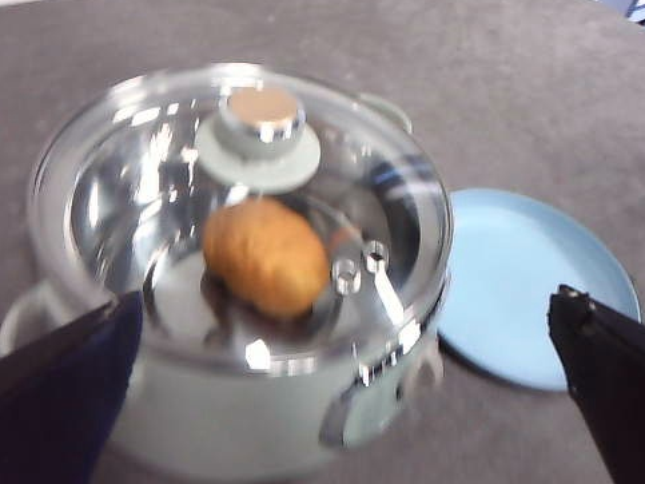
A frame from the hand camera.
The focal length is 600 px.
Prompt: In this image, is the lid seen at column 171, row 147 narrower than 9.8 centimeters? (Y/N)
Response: N

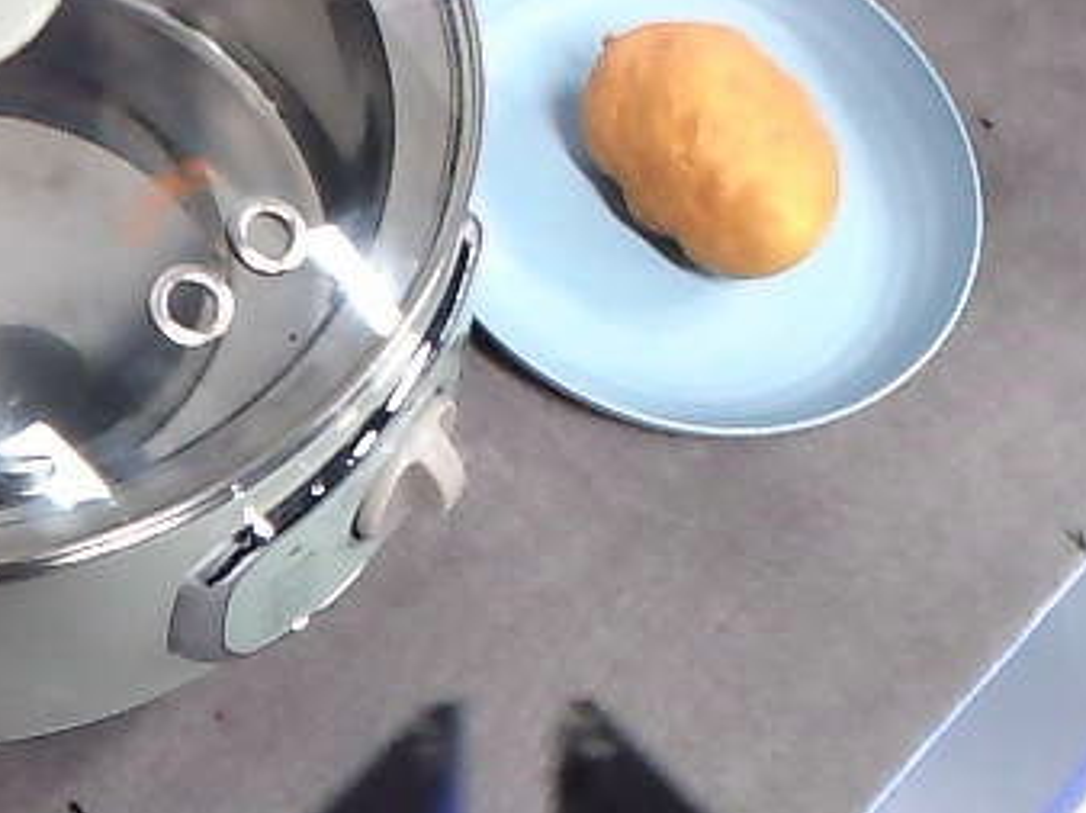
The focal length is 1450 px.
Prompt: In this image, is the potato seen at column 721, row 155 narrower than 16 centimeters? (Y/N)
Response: Y

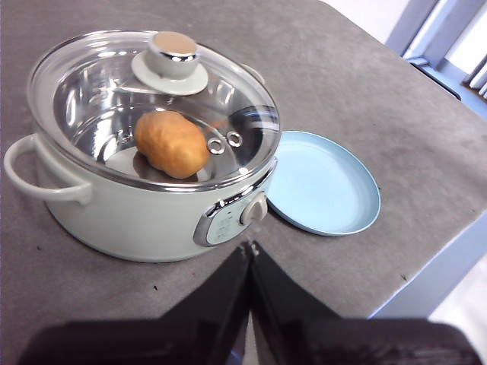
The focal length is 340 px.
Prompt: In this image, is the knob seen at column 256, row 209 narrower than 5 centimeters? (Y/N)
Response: Y

